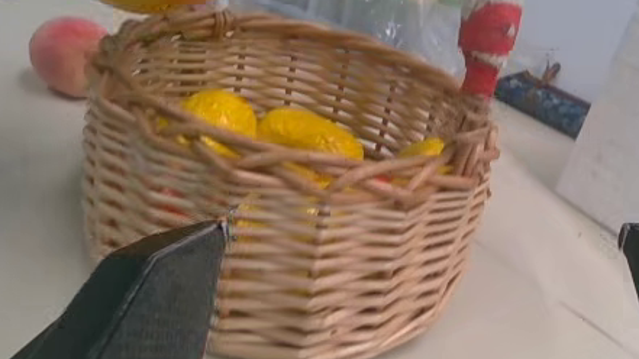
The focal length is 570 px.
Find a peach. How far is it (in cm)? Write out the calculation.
Position in the image: (68, 55)
Edges: (50, 90), (75, 16)
Span in the image = √((75 - 50)² + (90 - 16)²) = 78 px
Real span ≈ 5.5 cm
Depth = focal length × real span / span in the image = 570 × 5.5 / 78 = 40.2 cm
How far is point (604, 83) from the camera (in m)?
0.502
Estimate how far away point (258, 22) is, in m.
0.341
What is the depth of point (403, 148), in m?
0.363
